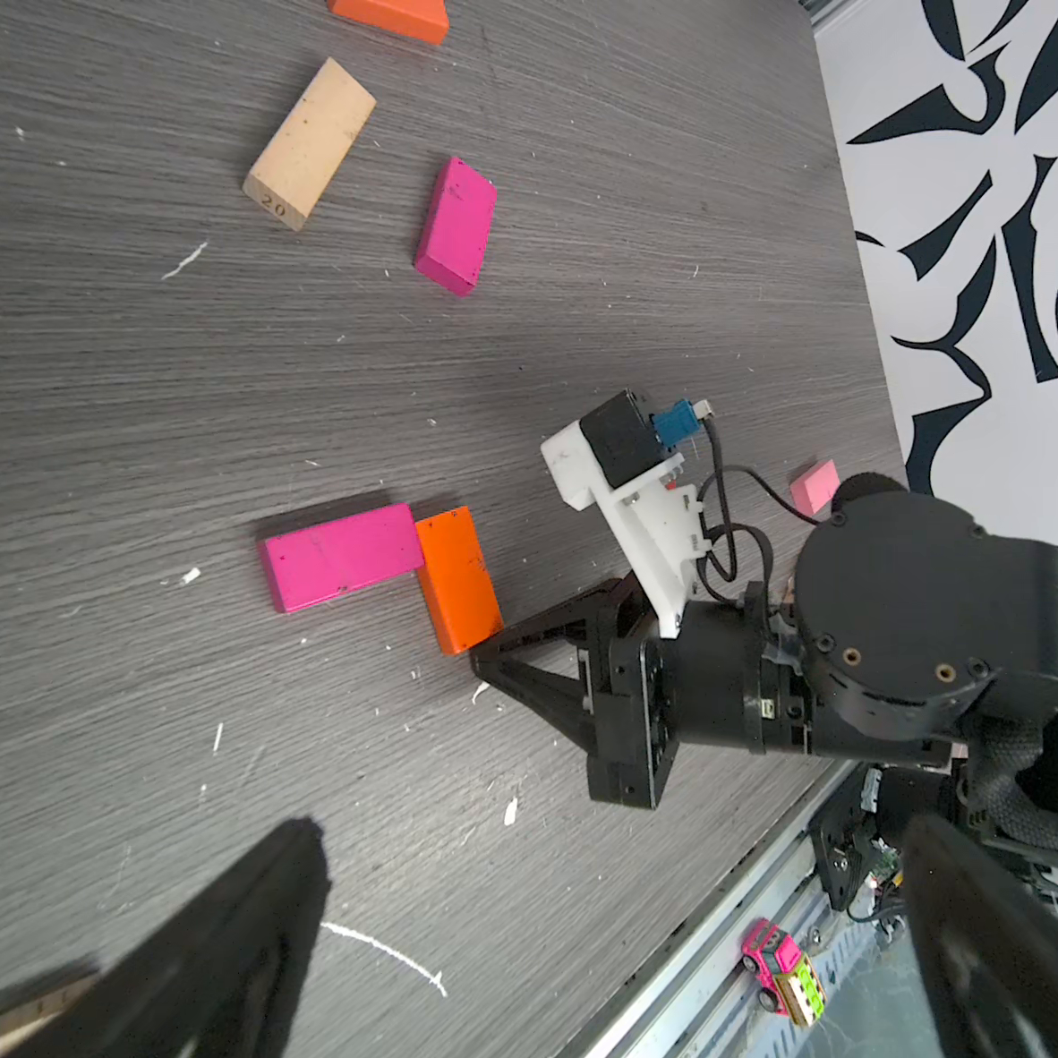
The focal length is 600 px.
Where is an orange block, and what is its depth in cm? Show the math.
Position in the image: (454, 579)
Endpoints: (435, 516), (473, 644)
Size in the image = √((473 − 435)² + (644 − 516)²) = 134 px
Physical size ≈ 5.9 cm
Distance = focal length × physical size ÷ size in the image = 600 × 5.9 ÷ 134 = 26.4 cm
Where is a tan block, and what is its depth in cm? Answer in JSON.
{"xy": [287, 181], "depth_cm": 25.1}
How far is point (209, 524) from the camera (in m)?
0.230
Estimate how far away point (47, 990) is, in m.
0.185
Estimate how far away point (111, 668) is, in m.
0.206
